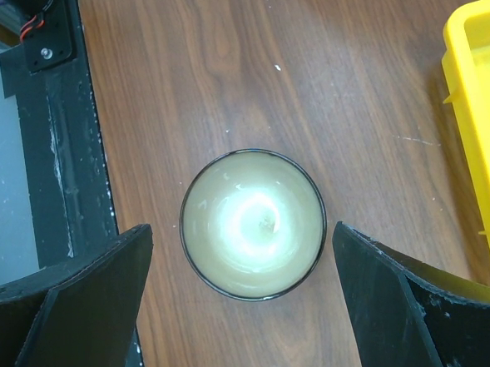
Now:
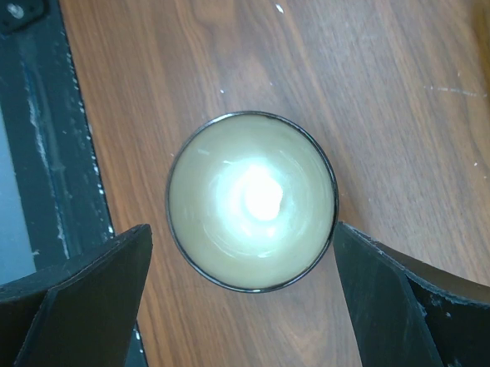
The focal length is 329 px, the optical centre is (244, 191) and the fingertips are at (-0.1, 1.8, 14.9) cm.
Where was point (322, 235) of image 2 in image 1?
[312, 253]
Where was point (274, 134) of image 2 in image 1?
[274, 168]
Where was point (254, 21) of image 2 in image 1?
[256, 76]
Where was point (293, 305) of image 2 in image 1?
[284, 317]
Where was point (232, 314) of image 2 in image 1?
[229, 327]
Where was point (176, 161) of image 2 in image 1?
[191, 187]
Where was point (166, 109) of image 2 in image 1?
[177, 143]
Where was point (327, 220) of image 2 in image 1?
[316, 241]
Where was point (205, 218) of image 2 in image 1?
[213, 237]
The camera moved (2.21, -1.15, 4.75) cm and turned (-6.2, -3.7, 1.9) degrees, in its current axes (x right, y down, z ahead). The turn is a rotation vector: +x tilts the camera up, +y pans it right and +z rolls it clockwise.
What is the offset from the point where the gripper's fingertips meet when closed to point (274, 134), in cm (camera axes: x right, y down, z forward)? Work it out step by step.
In image 1: (274, 168)
Lens distortion: small
With the camera's turn undone = (274, 168) rotated by (6.2, 3.7, -1.9) degrees = (295, 130)
Parallax in x = 295 - 274 = 21 px
Pixels from centre = 295 - 244 = 51 px
Depth = (focal length * move right - pixels from centre * move ahead) / parallax = (329 * 2.21 - 51 * 4.75) / 21 = (727.09 - 242.25) / 21 = 484.84 / 21 = 23.1 cm
Right of the camera = (x - centre x) * depth / focal length = (274 - 244) * 23.1 / 329 = 2.1 cm
Down from the camera = (y - centre y) * depth / focal length = (134 - 191) * 23.1 / 329 = -4.0 cm
Offset = (right, down, depth) - fingertips = (2.1, -4.0, 23.1) - (-0.1, 1.8, 14.9) = (2.2, -5.8, 8.2) cm
Between the fingers? no
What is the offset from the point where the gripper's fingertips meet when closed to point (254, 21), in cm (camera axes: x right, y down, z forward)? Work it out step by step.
In image 1: (256, 76)
Lens distortion: small
With the camera's turn undone = (256, 76) rotated by (6.2, 3.7, -1.9) degrees = (274, 33)
Parallax in x = 274 - 254 = 20 px
Pixels from centre = 274 - 244 = 30 px
Depth = (focal length * move right - pixels from centre * move ahead) / parallax = (329 * 2.21 - 30 * 4.75) / 20 = (727.09 - 142.5) / 20 = 584.59 / 20 = 29.2 cm
Right of the camera: about 0.9 cm
Down from the camera: about -15.3 cm
Offset = (right, down, depth) - fingertips = (0.9, -15.3, 29.2) - (-0.1, 1.8, 14.9) = (1.0, -17.1, 14.3) cm
Between the fingers? no
